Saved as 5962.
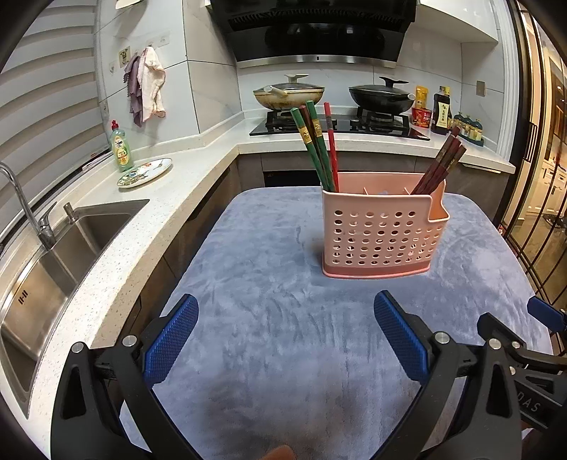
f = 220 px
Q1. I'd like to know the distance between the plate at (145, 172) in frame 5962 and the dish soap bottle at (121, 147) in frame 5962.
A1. I'd say 25.5 centimeters.

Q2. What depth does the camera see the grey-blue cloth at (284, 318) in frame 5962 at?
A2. Its depth is about 27.7 centimeters.

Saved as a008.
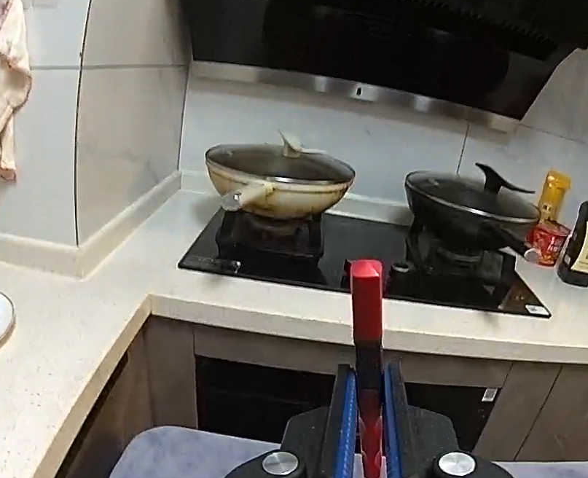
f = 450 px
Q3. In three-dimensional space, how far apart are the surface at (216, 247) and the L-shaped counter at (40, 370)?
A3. About 47.6 centimeters.

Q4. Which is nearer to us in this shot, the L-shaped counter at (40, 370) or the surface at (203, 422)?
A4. I'd say the L-shaped counter at (40, 370).

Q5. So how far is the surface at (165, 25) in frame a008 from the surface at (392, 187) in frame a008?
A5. The distance is about 75.4 centimeters.

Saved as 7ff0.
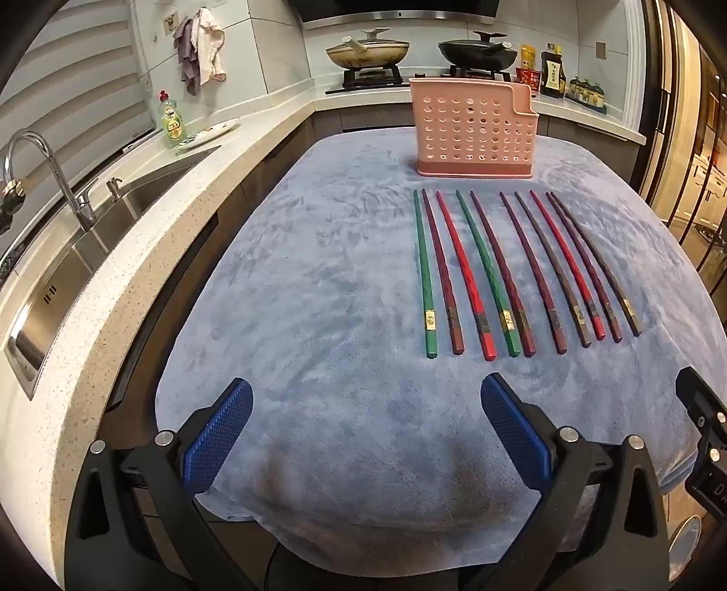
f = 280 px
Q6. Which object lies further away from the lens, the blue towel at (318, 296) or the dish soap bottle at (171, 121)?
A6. That's the dish soap bottle.

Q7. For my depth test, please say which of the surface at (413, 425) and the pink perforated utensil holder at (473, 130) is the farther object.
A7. the pink perforated utensil holder at (473, 130)

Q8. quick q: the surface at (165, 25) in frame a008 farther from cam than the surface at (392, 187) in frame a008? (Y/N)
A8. N

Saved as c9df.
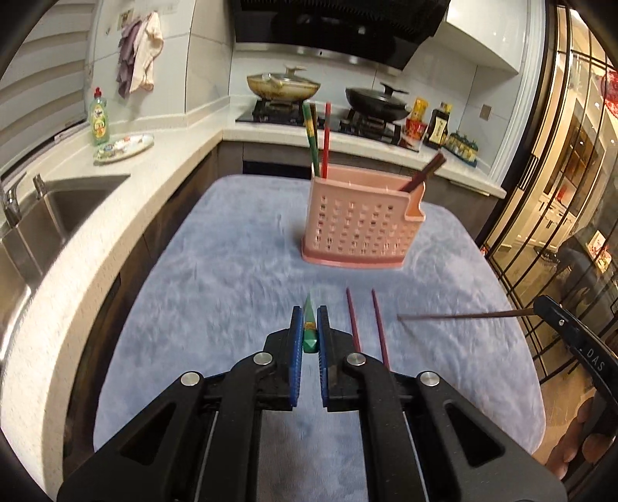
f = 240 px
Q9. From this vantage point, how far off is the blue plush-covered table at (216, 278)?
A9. The blue plush-covered table at (216, 278) sits about 33.5 centimeters away.

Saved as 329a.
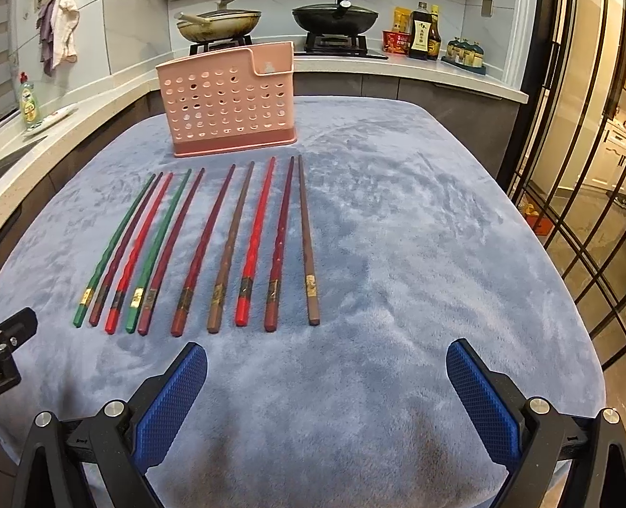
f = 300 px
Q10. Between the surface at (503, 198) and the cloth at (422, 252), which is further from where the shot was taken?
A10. The farther one is the surface at (503, 198).

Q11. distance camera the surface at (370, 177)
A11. I'd say 32.8 centimeters.

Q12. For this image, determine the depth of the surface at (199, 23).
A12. Around 72.2 centimeters.

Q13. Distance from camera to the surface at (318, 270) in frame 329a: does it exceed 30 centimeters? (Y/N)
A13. N

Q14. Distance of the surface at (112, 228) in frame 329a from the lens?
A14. Looks like 28.1 centimeters.

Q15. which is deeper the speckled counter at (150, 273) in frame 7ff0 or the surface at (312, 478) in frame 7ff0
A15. It's the speckled counter at (150, 273) in frame 7ff0.

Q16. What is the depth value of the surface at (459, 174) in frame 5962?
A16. The camera is 68.8 centimeters from the surface at (459, 174) in frame 5962.

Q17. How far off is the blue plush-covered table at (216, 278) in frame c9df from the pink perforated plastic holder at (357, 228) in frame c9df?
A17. roughly 22.2 centimeters

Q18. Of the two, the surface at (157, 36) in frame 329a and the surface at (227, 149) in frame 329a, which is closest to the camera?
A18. I'd say the surface at (227, 149) in frame 329a.

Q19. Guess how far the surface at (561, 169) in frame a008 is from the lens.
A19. Close to 118.3 centimeters.

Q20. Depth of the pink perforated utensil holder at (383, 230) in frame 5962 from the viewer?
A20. 25.7 centimeters.

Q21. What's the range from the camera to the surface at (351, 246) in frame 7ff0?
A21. I'd estimate 29.1 centimeters.

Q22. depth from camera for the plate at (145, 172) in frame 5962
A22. Maybe 59.0 centimeters.

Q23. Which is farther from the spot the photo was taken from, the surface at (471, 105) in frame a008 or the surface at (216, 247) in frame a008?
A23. The surface at (471, 105) in frame a008 sits farther back.

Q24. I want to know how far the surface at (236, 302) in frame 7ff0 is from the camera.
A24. The surface at (236, 302) in frame 7ff0 sits about 26.1 centimeters away.

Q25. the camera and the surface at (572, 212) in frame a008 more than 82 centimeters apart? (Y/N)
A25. Y

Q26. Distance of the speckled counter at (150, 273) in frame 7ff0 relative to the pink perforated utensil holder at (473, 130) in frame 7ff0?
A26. Just about 43.2 centimeters.

